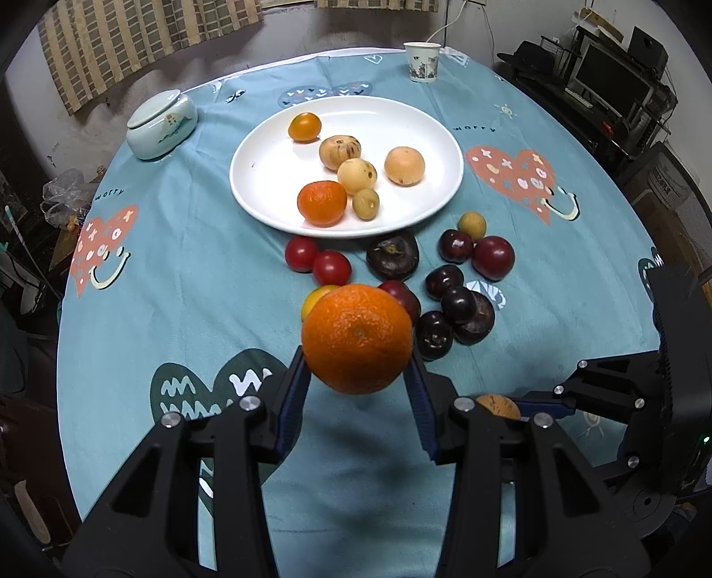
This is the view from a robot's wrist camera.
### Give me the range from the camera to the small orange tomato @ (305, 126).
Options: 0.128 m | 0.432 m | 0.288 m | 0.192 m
0.288 m

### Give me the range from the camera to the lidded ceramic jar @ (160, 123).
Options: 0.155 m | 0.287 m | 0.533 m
0.287 m

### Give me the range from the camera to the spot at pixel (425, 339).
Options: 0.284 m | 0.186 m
0.186 m

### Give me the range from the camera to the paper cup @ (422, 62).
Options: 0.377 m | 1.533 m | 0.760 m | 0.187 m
0.377 m

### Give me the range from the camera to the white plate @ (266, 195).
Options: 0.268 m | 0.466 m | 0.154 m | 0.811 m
0.268 m

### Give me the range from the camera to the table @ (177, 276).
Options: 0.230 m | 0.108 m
0.230 m

